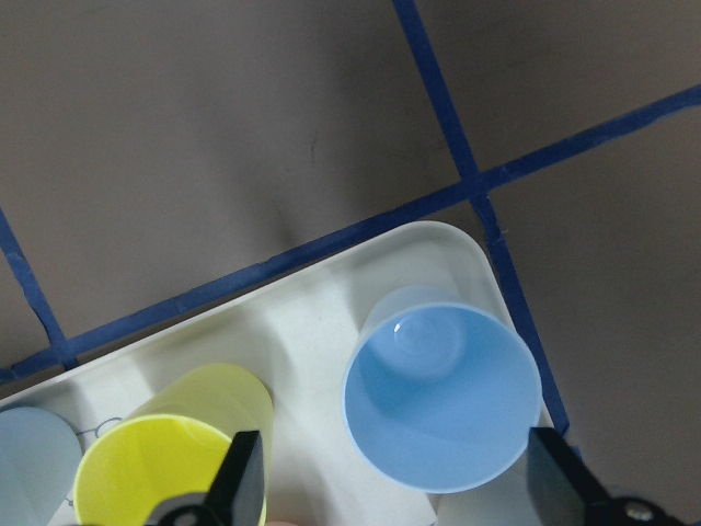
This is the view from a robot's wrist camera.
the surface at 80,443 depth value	27.8 centimetres
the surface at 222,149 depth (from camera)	25.6 centimetres
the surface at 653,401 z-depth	28.3 centimetres
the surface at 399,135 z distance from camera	25.6 centimetres
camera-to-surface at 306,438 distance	28.2 centimetres
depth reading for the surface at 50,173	25.7 centimetres
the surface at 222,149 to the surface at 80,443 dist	17.9 centimetres
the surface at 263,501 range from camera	15.0 centimetres
